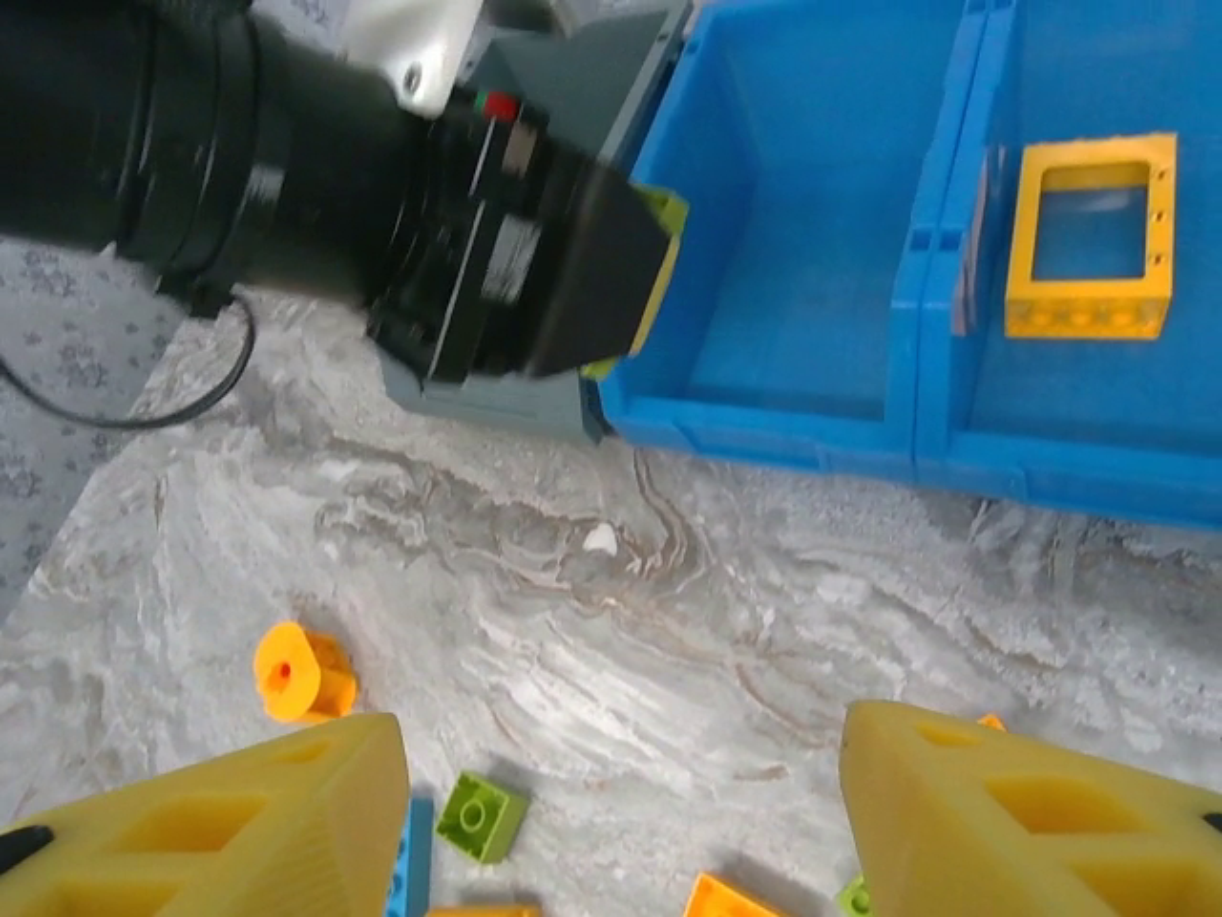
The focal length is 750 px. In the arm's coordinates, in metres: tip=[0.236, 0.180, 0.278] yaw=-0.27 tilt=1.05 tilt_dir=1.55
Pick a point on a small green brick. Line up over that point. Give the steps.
Small green brick: at (482, 816)
Where the gripper would land: (887, 859)
Gap right in the image ≈ -0.177 m
Gap up in the image ≈ 0.024 m
Image right, in the arm's axes = (cos(yaw), sin(yaw)) = (cos(-0.27), sin(-0.27)) = (0.964, -0.267)
Image up, in the arm's axes = (-sin(yaw), cos(yaw)) = (0.267, 0.964)
Move = gap right · image right + gap up · image up = -0.177 · (0.964, -0.267) + 0.024 · (0.267, 0.964) = (-0.164, 0.070) m
New position = tip + move = (0.236, 0.180) + (-0.164, 0.070) = (0.072, 0.250) m
Length of the move = √((-0.164)² + 0.070²) = 0.178 m
Already lined up (within 0.02 m)? 0.178 ≥ 0.02, so no
